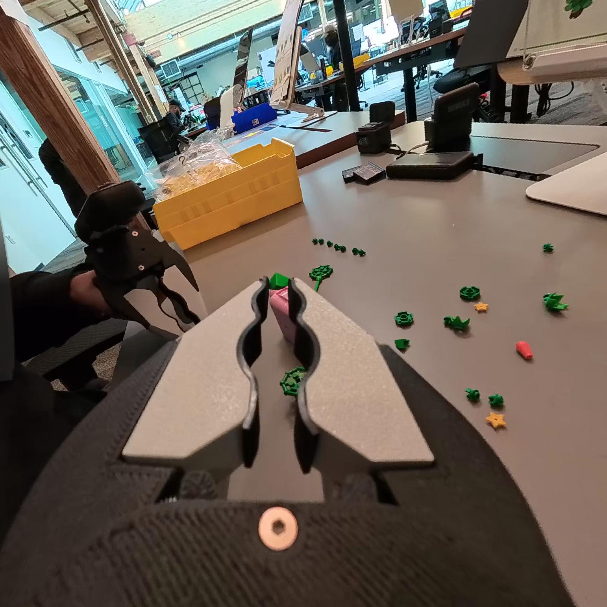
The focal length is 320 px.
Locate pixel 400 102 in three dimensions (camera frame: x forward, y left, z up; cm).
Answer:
(465.4, -132.4, 282.4)

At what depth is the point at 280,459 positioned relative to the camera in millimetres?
220

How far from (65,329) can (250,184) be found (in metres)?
0.386

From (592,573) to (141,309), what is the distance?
1.152 feet

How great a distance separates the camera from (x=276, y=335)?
1.086 ft

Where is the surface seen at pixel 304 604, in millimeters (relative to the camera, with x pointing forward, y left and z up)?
(42, 0, -40)

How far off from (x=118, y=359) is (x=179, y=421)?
14.70 inches

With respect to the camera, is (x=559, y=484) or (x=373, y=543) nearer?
(x=373, y=543)

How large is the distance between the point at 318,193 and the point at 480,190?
0.295m

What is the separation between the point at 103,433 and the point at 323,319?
68 mm

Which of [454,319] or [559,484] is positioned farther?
[454,319]

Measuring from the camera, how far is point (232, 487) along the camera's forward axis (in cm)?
21.2

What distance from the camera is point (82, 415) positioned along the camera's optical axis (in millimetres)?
300

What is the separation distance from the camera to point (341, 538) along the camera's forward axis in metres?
0.049

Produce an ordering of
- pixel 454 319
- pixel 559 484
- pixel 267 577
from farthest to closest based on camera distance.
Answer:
1. pixel 454 319
2. pixel 559 484
3. pixel 267 577

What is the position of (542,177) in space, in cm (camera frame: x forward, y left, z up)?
(44.3, -30.6, 16.3)

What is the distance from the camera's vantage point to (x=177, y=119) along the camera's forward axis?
3.889 meters

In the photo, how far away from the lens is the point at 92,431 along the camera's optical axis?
0.065 m

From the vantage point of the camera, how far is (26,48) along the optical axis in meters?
1.358

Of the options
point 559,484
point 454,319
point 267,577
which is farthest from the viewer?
point 454,319

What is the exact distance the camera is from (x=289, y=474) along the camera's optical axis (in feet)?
0.690

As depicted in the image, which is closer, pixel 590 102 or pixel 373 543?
pixel 373 543

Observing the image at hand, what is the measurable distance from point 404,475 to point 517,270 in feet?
1.014
